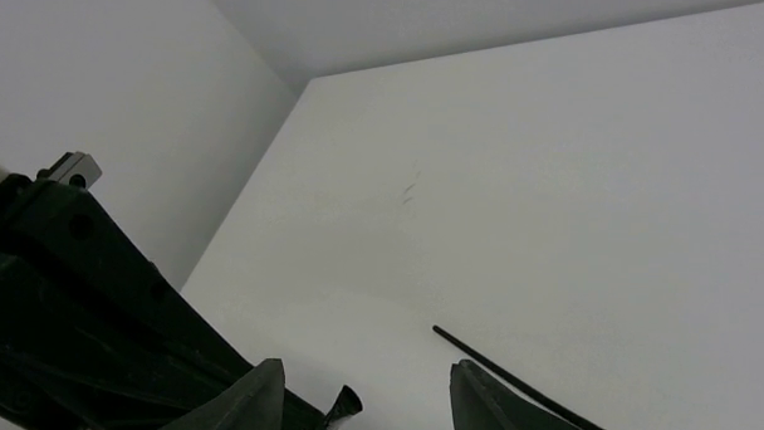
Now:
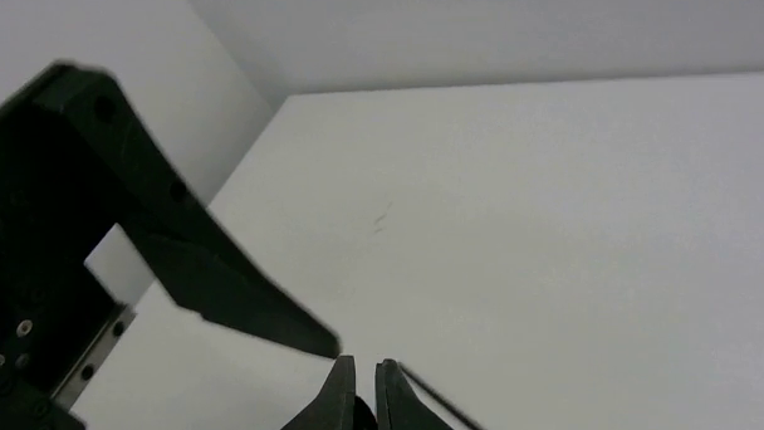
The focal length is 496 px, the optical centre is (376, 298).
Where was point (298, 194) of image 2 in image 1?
[327, 173]
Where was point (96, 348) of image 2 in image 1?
moved
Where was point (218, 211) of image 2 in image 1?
[250, 199]
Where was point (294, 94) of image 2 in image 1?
[317, 77]
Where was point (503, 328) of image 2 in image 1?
[541, 284]
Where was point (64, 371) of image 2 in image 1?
moved
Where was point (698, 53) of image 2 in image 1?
out of view
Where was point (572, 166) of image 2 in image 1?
[603, 116]
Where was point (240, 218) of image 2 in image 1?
[272, 202]
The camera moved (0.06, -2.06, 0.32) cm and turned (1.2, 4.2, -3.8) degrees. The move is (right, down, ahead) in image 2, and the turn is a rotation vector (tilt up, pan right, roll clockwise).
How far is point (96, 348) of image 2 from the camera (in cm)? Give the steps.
Same point in image 1: it moved, so can't triangulate
Depth ~ 18.5 cm
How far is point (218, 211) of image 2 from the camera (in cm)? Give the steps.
Same point in image 1: (250, 199)
Lens distortion: small
Corrected for the turn = (250, 199) rotated by (-1.2, -4.2, 3.8) degrees = (218, 198)
Parallax in y = 198 - 211 = -13 px
Pixels from centre = 198 - 298 = -100 px
Depth = (focal length * move down - pixels from centre * move ahead) / parallax = (496 * (-2.06) - (-100) * 0.32) / (-13) = (-1021.76 - (-32)) / (-13) = -989.76 / (-13) = 76.1 cm
